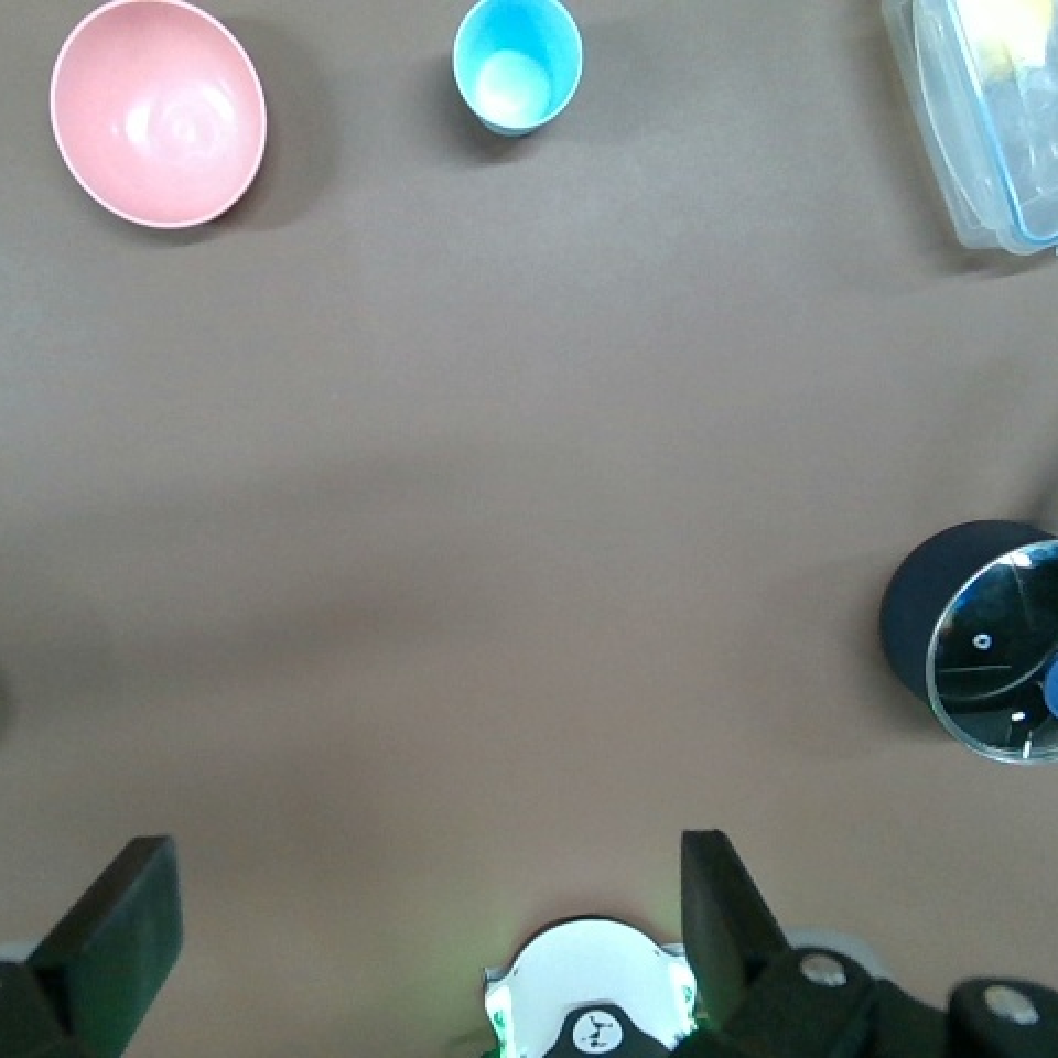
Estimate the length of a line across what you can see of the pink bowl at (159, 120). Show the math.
Physical span: about 13.4 cm
Opposite edges: (51, 114), (265, 114)
Apparent span = 265 - 51 = 214 px
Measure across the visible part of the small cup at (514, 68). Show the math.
Physical span: about 8.1 cm
Opposite edges: (455, 68), (580, 68)
Apparent span = 580 - 455 = 125 px
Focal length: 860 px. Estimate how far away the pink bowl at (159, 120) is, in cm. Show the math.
Distance from the camera = focal length * physical span / apparent span = 860 * 13.4 / 214 = 53.9 cm
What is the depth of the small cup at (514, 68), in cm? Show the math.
Distance from the camera = focal length * physical span / apparent span = 860 * 8.1 / 125 = 55.7 cm
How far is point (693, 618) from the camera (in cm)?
67.8
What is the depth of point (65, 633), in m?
0.675
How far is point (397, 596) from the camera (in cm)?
67.0
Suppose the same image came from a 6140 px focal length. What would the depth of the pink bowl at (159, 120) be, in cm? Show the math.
Distance from the camera = focal length * physical span / apparent span = 6140 * 13.4 / 214 = 384.5 cm
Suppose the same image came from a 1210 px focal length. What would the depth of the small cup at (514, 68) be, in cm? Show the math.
Distance from the camera = focal length * physical span / apparent span = 1210 * 8.1 / 125 = 78.4 cm
